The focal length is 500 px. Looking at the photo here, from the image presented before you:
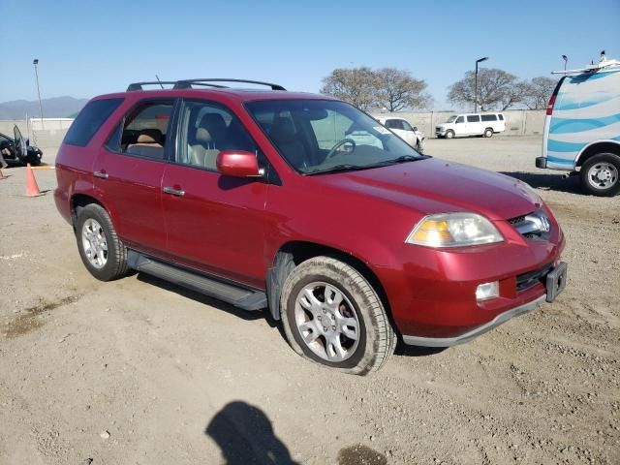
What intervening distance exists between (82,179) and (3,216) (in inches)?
192

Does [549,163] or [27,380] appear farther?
[549,163]

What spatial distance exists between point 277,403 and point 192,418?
1.64 feet

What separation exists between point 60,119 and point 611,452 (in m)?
38.7

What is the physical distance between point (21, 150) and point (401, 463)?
62.1 feet

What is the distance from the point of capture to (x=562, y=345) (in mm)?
3602

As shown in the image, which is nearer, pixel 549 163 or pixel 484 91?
pixel 549 163

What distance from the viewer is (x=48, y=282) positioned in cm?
523

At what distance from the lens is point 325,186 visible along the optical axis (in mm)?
3225

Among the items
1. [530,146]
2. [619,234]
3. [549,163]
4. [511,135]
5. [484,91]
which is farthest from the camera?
[484,91]

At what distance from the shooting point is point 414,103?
75000mm

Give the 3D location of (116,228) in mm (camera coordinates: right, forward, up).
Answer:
(-1826, 4758, 41)

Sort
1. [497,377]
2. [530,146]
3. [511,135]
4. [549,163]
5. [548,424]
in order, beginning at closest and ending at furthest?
[548,424], [497,377], [549,163], [530,146], [511,135]

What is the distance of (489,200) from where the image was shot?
10.4 ft

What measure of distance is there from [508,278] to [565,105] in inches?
319

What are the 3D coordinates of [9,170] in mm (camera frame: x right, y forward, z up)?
(-10659, 17844, 2214)

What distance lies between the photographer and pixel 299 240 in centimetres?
327

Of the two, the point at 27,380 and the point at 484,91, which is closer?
the point at 27,380

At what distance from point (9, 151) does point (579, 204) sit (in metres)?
18.3

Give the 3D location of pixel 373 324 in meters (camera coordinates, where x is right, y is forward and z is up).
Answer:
(0.39, 3.06, -0.56)

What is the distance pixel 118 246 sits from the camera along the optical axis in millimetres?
4848

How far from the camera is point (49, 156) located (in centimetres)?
2494

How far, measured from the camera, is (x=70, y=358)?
3.62 meters
